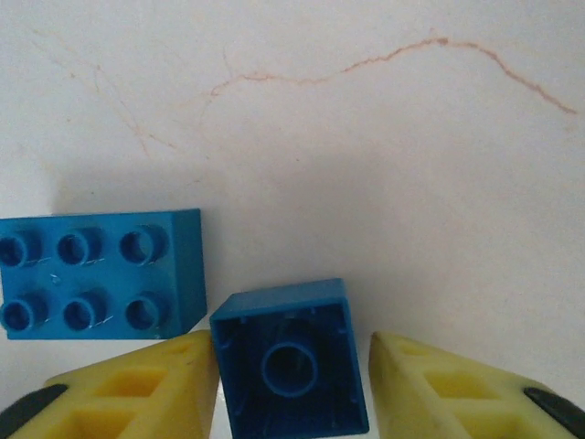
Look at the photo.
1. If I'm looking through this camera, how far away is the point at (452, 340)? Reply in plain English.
Roughly 0.099 m from the viewpoint.
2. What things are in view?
Two blue toy bricks, a pair of yellow gripper fingers and a pale surface with crack-like lines.
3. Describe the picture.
A yellow two-fingered gripper is at a blue toy brick with its hollow side showing, next to another blue brick with studs, on a pale surface marked by thin brown lines.
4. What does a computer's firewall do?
It filters network traffic to block unwanted connections.
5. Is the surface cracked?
Yes, it has thin reddish-brown cracks.
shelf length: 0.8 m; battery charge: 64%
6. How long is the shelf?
0.8 m
